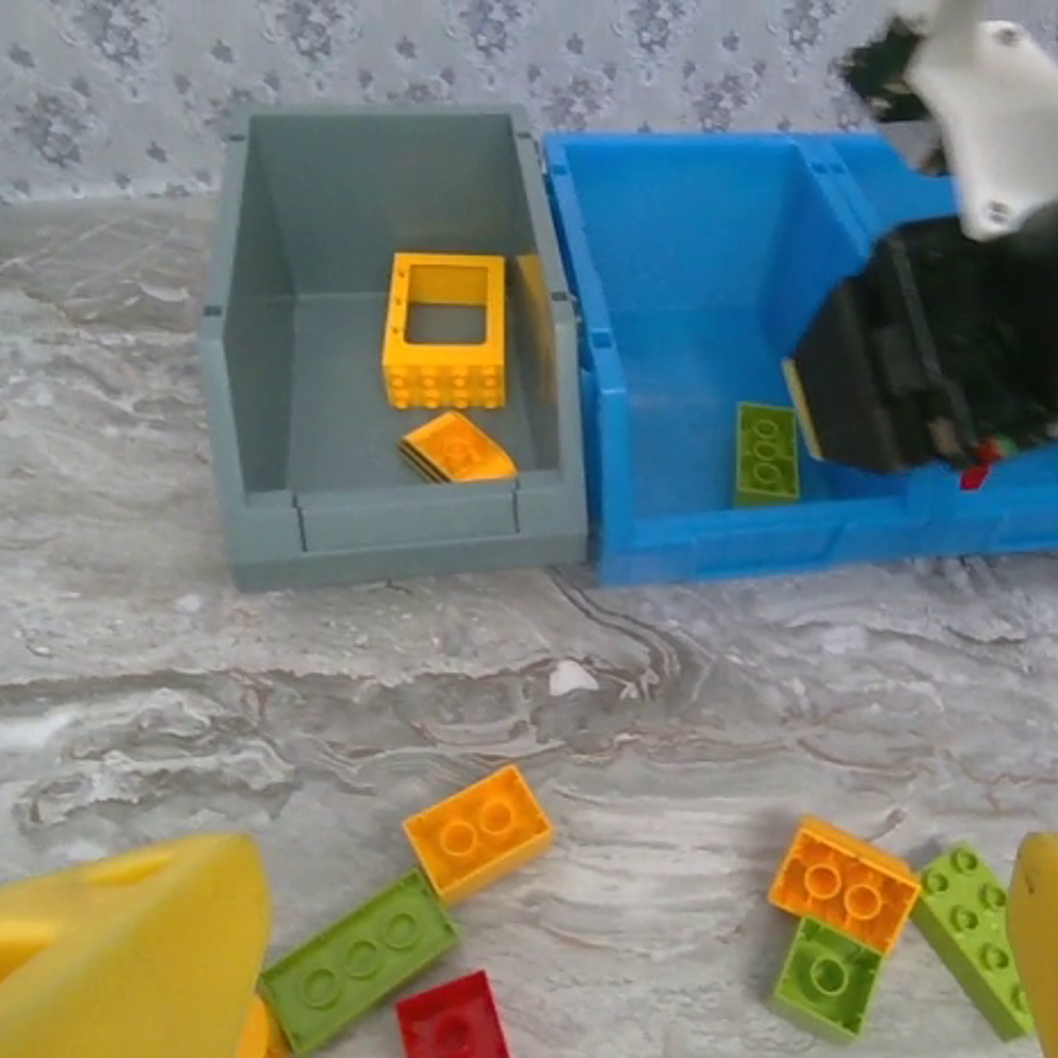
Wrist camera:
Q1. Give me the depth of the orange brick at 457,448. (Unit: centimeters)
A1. 44.8 centimeters

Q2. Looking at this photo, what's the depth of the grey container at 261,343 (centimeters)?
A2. 42.6 centimeters

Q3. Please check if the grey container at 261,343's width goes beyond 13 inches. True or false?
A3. false

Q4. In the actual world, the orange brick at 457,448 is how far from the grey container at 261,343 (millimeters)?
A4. 105 millimeters

